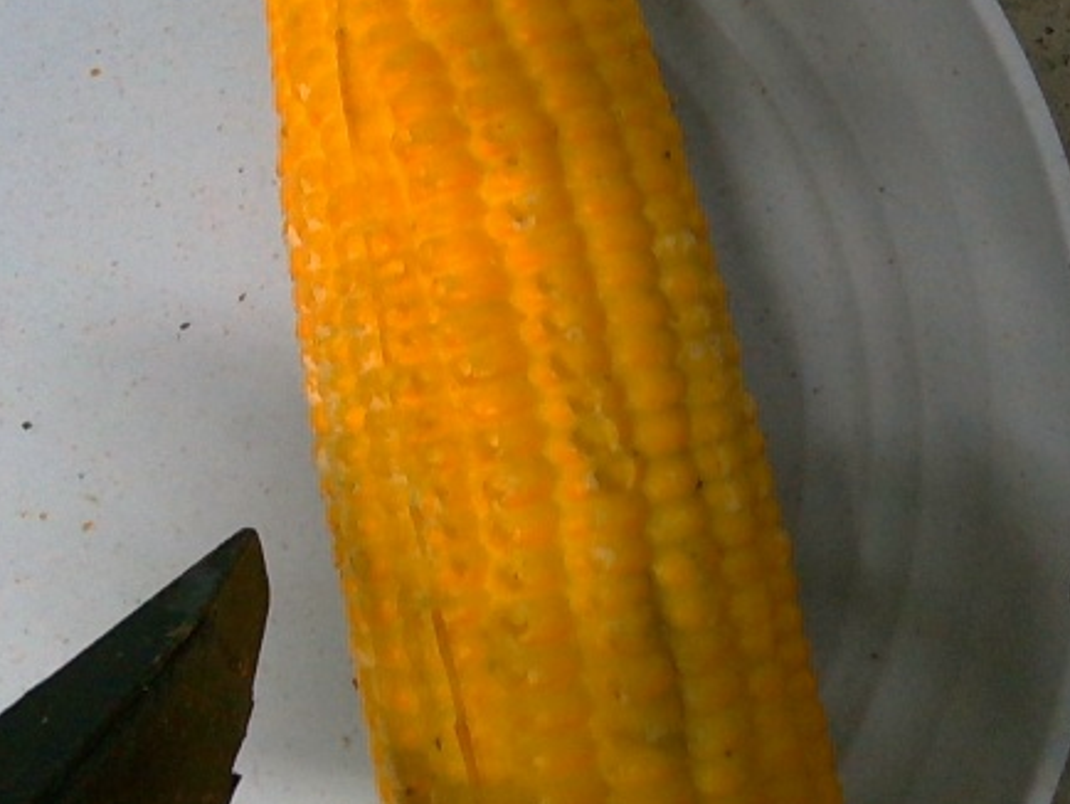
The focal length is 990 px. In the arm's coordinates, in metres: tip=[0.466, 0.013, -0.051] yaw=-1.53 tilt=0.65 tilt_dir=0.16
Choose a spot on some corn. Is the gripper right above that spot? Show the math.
Corn: pixel (546, 373)
Going straight down, the gripper lands at: (645, 555)
Error right in the image ≈ -0.009 m
Error up in the image ≈ 0.017 m
Image right, in the arm's axes = (cos(yaw), sin(yaw)) = (cos(-1.53), sin(-1.53)) = (0.041, -0.999)
Image up, in the arm's axes = (-sin(yaw), cos(yaw)) = (0.999, 0.041)
Move = error right × image right + error up × image up = -0.009 × (0.041, -0.999) + 0.017 × (0.999, 0.041) = (0.017, 0.010) m
Goal = tip + move = (0.466, 0.013) + (0.017, 0.010) = (0.483, 0.023) m
Length of the move = √(0.017² + 0.010²) = 0.01972 m
Lined up (within 0.02 m)? 0.01972 < 0.02, so yes
